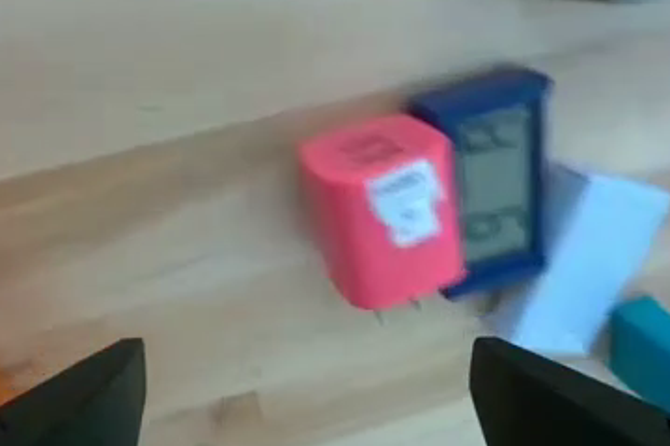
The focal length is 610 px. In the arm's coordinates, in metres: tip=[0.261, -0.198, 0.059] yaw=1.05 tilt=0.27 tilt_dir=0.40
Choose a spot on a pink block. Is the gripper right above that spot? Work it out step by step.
Pink block: at (381, 211)
Spot straight below the gripper: (244, 208)
Offset right in the image ≈ 0.027 m
Offset up in the image ≈ 0.010 m
Image right, in the arm's axes = (cos(yaw), sin(yaw)) = (cos(1.05), sin(1.05)) = (0.498, 0.867)
Image up, in the arm's axes = (-sin(yaw), cos(yaw)) = (-0.867, 0.498)
Move = offset right · image right + offset up · image up = 0.027 · (0.498, 0.867) + 0.010 · (-0.867, 0.498) = (0.005, 0.028) m
New position = tip + move = (0.261, -0.198) + (0.005, 0.028) = (0.266, -0.170) m
Distance to move = √(0.005² + 0.028²) = 0.028 m
Lined up (within 0.02 m)? 0.028 ≥ 0.02, so no
